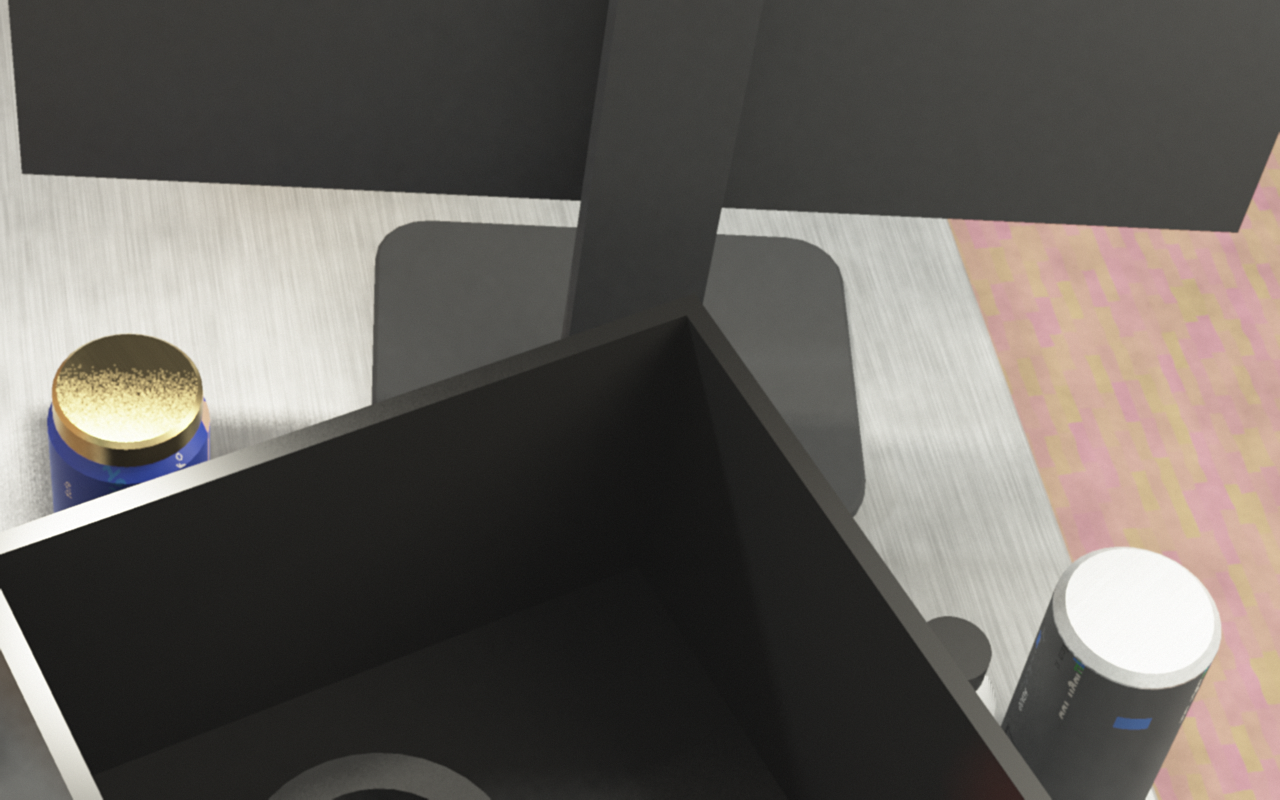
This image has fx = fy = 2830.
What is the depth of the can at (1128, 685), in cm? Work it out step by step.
Real size ≈ 6.4 cm
Opposite edges: (1032, 647), (1188, 709)
Size in pixels = √((1188 - 1032)² + (709 - 647)²) = 168 px
Distance from the camera = focal length × real size / size in pixels = 2830 × 6.4 / 168 = 107.8 cm
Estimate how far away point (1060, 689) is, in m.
1.10
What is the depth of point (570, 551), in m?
1.19
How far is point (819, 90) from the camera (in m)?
1.15
